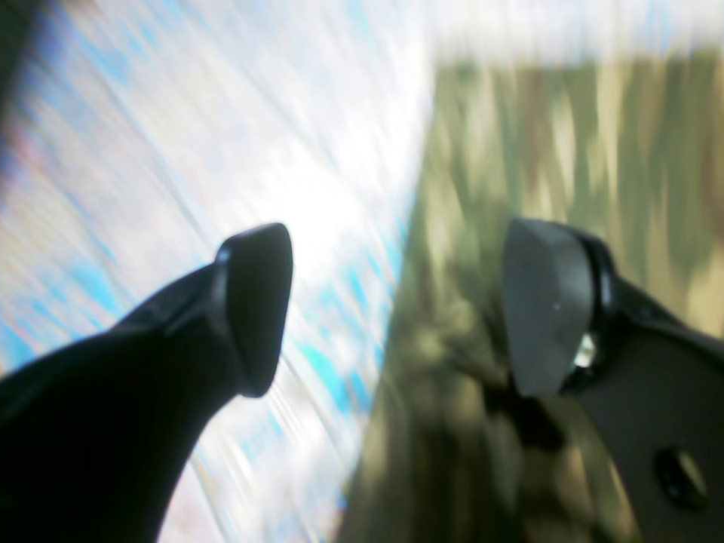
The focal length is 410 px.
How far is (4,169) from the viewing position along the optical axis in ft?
1.400

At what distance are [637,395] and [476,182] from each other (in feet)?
0.634

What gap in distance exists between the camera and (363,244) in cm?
25.5

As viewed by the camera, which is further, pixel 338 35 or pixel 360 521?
pixel 338 35

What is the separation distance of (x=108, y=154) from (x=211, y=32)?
14.4cm

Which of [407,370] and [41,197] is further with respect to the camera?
[41,197]

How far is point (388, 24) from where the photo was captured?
32.1 centimetres

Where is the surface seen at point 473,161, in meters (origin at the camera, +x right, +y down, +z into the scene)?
(0.070, -0.068, 0.248)

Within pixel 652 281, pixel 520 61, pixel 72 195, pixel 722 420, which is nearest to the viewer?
pixel 722 420

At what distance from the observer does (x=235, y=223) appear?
295 mm

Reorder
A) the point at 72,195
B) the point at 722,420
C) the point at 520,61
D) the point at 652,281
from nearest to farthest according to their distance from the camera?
the point at 722,420 < the point at 652,281 < the point at 520,61 < the point at 72,195

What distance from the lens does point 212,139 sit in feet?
1.091

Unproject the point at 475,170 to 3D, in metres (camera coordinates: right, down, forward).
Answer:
(0.070, -0.062, 0.245)

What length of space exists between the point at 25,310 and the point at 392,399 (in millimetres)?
308

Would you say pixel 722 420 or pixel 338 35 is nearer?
pixel 722 420

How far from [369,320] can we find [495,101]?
162 millimetres

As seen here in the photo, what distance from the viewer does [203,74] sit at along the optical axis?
369 mm

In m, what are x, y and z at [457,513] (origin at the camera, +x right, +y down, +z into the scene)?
(0.045, 0.114, 0.186)

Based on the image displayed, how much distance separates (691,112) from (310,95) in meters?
0.252

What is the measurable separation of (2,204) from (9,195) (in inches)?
0.40

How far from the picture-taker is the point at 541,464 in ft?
0.589

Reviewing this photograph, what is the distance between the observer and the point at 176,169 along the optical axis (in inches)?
13.20

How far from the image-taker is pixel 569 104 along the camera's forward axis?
0.238 meters
